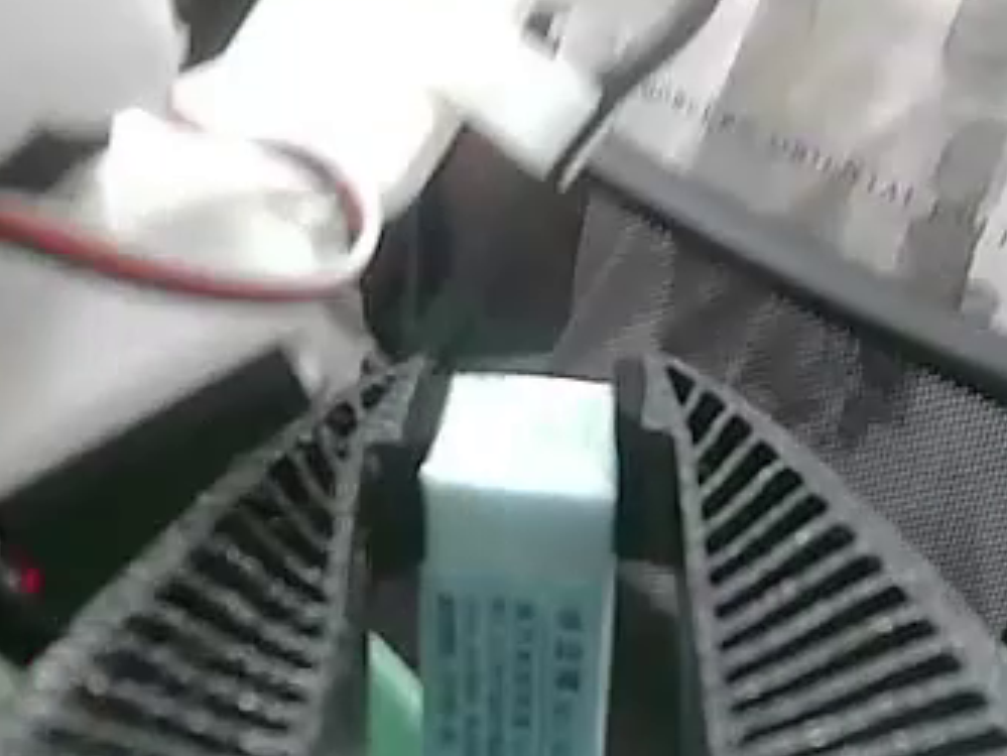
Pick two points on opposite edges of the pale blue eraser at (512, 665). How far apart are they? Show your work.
True size ≈ 1.7 cm
Edge pixels: (421, 665), (609, 665)
Size in the image = 609 - 421 = 188 px
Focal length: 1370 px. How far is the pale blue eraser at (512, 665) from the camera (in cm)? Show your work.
Depth = focal length · true size / size in the image = 1370 · 1.7 / 188 = 12.4 cm
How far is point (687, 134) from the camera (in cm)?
84.8
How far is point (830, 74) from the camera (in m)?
0.807
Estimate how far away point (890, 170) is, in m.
0.797
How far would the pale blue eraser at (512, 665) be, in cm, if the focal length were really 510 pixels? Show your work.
Depth = focal length · true size / size in the image = 510 · 1.7 / 188 = 4.6 cm
